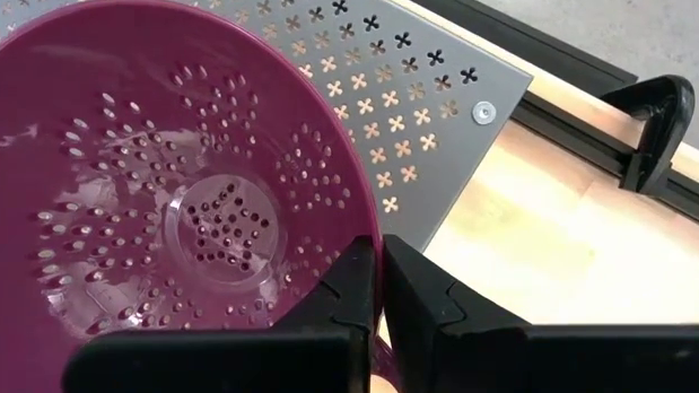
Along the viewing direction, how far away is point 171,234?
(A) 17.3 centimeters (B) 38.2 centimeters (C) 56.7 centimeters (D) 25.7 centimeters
(A) 17.3 centimeters
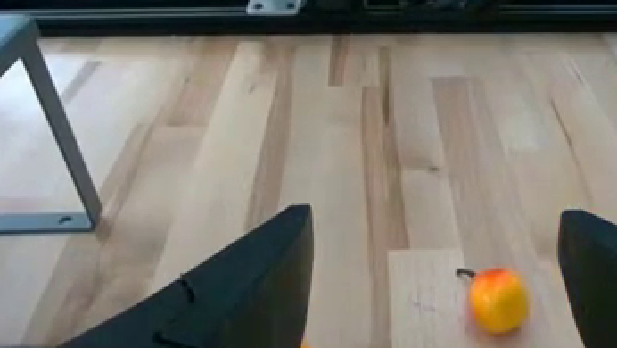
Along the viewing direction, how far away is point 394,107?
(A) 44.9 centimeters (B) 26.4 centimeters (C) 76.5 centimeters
(A) 44.9 centimeters
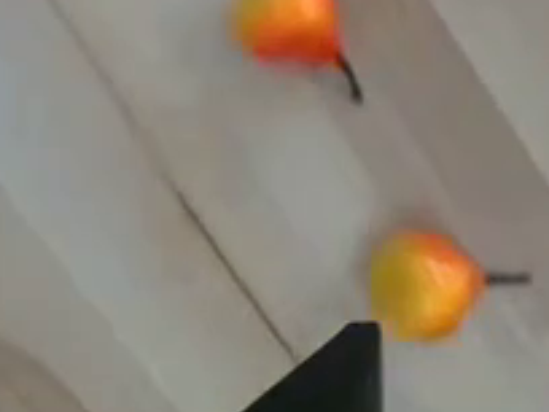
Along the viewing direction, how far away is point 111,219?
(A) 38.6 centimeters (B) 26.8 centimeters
(B) 26.8 centimeters
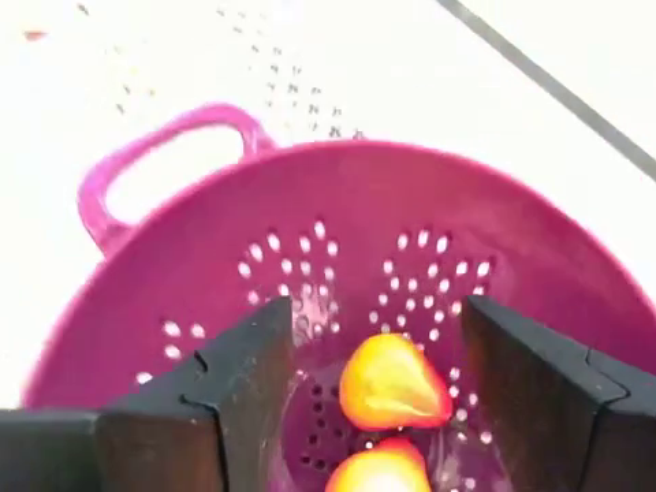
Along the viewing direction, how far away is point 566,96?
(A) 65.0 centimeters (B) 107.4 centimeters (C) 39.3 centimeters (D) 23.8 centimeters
(C) 39.3 centimeters
